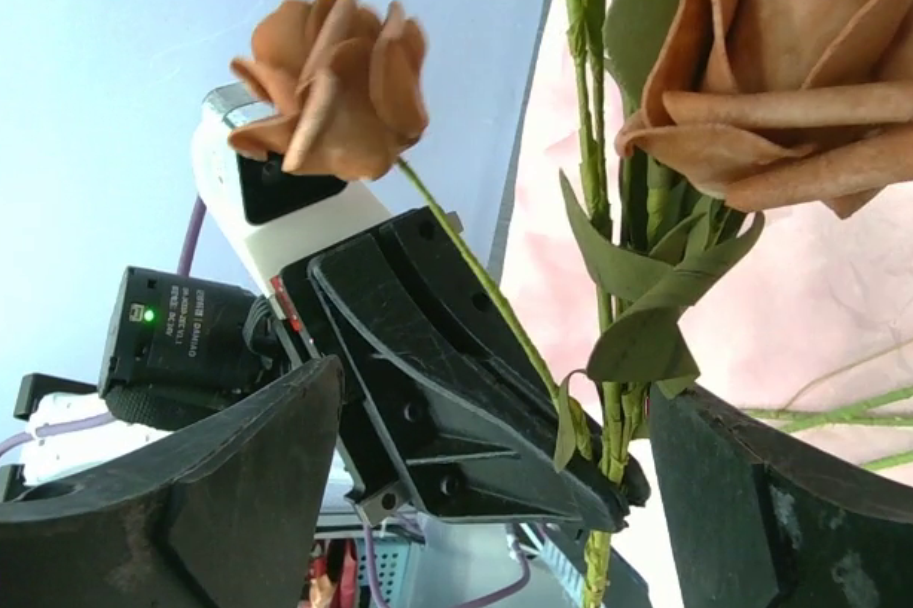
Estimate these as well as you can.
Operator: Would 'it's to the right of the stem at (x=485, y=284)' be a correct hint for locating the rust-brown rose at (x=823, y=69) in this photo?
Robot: yes
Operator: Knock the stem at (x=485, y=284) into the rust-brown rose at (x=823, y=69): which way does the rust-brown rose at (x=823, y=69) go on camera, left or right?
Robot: right
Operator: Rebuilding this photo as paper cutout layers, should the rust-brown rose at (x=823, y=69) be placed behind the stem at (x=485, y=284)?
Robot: no
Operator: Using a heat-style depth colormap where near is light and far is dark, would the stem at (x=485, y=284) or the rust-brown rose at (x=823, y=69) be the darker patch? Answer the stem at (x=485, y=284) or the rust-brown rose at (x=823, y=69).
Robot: the stem
